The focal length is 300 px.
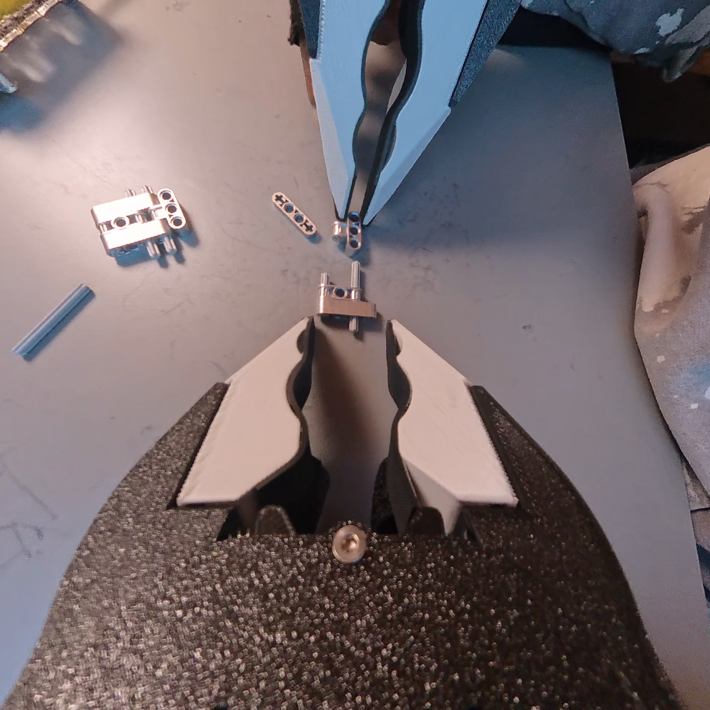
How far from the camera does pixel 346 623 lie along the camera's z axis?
4.3 centimetres

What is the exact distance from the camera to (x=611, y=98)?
0.228 metres

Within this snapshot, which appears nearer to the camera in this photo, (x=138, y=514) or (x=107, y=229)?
(x=138, y=514)

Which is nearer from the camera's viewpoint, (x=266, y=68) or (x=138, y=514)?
(x=138, y=514)

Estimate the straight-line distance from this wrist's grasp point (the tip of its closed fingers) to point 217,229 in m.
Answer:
0.091

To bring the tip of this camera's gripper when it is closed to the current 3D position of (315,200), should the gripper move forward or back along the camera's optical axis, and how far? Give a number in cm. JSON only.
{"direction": "forward", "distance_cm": 2.0}

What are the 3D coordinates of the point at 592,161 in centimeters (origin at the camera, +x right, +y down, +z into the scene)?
(16.9, -13.8, 21.1)

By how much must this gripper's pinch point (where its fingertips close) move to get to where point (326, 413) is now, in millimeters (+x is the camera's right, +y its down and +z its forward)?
(-14, 44, -5)

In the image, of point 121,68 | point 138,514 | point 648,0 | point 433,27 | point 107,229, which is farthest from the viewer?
point 648,0

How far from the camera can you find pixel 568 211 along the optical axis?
199 mm

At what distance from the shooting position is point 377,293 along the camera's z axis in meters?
0.166

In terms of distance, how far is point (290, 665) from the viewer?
0.040 meters

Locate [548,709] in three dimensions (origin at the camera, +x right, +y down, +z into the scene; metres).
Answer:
(0.024, 0.044, 0.037)

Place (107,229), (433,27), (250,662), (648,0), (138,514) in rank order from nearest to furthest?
(250,662), (138,514), (433,27), (107,229), (648,0)

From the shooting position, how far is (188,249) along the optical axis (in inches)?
6.11

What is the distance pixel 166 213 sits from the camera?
0.490 ft

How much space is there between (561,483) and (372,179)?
151 millimetres

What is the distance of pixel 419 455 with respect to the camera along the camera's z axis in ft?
0.237

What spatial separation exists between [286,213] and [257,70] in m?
0.104

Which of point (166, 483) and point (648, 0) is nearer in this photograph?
point (166, 483)

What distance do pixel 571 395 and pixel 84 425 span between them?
0.804ft

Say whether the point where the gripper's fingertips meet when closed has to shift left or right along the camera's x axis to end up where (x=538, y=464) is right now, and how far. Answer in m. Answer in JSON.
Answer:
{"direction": "right", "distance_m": 0.044}

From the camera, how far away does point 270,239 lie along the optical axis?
16.3cm

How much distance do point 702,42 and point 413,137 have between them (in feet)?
0.893

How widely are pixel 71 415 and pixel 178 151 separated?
14.7 centimetres

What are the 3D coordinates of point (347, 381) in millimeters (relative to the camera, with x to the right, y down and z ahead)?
(-4, 13, 153)
